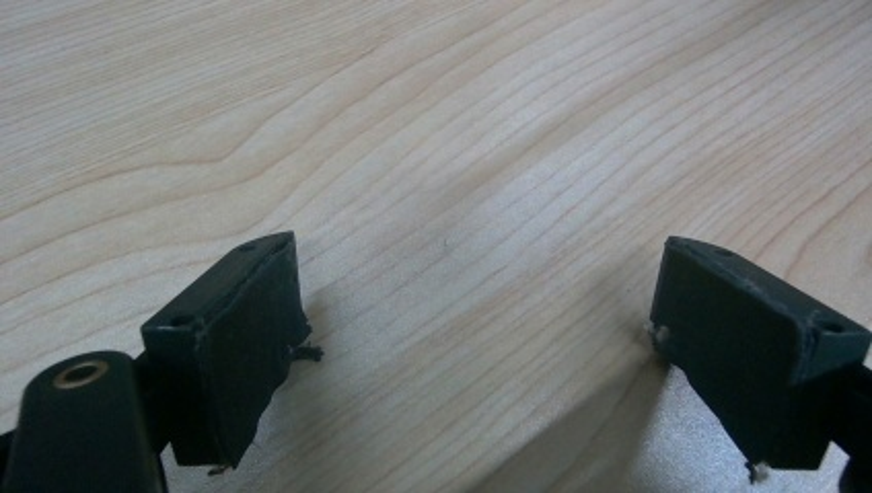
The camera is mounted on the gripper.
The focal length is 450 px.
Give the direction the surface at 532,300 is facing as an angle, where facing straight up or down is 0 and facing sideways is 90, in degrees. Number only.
0
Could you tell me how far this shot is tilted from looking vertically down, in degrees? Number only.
27
